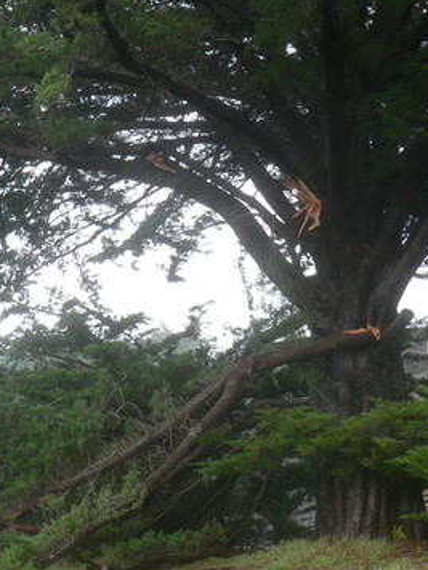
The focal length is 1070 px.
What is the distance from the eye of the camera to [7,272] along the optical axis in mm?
14379

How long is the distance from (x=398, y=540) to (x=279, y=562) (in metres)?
1.54

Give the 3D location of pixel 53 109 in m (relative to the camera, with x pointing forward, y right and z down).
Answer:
(12.12, -1.83, -2.00)

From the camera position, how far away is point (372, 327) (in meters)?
12.4

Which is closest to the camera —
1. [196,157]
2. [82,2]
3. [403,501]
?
[82,2]

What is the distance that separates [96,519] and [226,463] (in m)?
1.93

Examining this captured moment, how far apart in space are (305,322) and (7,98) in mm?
4353

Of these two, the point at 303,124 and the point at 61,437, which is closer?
the point at 61,437

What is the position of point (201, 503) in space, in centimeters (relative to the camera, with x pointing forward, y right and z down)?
(1374, -17, 281)

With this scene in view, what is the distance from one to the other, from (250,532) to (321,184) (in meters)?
4.97

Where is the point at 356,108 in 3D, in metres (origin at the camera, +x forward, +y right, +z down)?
(12.57, 1.68, -2.08)

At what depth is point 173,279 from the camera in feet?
51.2

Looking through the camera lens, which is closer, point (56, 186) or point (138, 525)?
point (138, 525)

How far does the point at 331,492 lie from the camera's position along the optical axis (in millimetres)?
12622

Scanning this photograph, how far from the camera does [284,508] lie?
14.7 meters

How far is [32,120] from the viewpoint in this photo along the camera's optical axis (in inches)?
494

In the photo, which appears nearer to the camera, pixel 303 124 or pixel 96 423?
pixel 96 423

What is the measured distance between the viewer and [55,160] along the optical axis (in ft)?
41.4

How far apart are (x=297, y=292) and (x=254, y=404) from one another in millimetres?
1482

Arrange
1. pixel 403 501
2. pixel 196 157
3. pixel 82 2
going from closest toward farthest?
1. pixel 82 2
2. pixel 403 501
3. pixel 196 157

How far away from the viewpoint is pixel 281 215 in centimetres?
1324

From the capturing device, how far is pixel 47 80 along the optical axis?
971cm

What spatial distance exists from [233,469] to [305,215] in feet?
10.9
